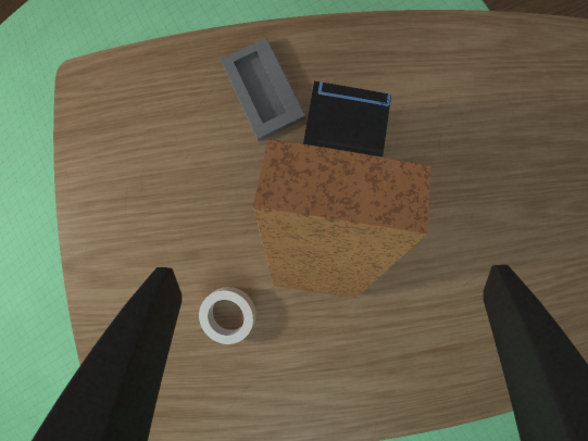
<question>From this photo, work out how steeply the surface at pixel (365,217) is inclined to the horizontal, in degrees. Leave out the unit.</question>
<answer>19</answer>
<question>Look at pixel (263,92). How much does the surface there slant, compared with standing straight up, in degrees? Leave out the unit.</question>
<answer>90</answer>
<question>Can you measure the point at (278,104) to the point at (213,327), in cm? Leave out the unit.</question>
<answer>20.5</answer>
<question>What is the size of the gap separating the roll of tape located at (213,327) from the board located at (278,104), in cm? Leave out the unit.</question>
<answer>13.2</answer>
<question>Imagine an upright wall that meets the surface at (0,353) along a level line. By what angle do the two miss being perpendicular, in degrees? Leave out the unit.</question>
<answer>0</answer>
